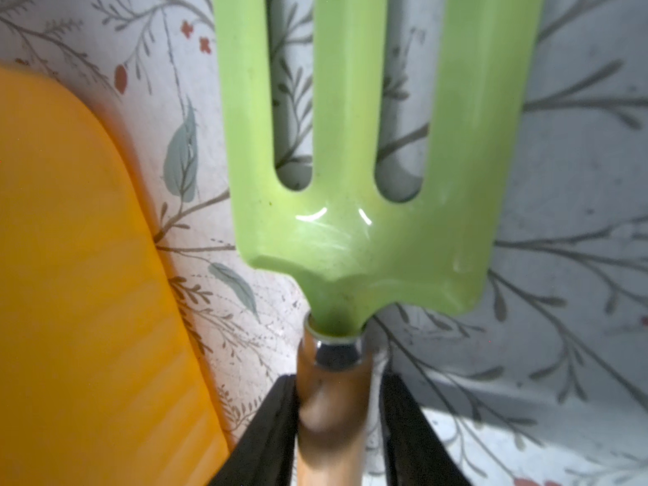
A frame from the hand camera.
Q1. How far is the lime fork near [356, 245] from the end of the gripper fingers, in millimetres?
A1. Approximately 51 millimetres

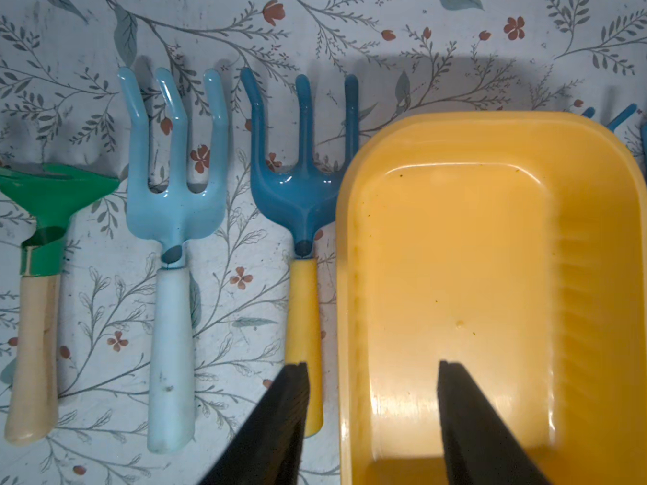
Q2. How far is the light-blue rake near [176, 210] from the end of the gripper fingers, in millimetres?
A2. Approximately 169 millimetres

